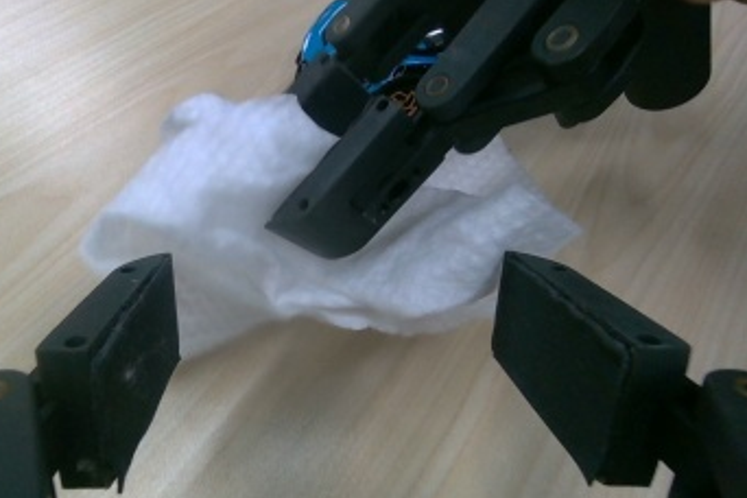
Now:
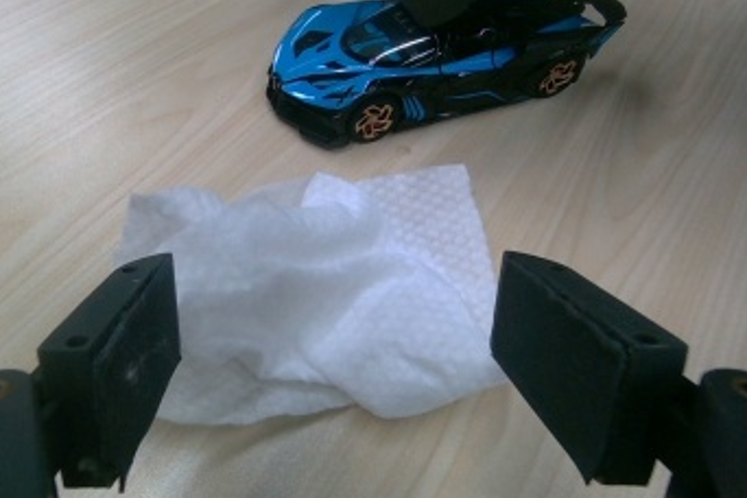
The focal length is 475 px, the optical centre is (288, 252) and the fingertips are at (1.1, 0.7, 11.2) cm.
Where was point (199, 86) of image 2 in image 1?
[231, 72]
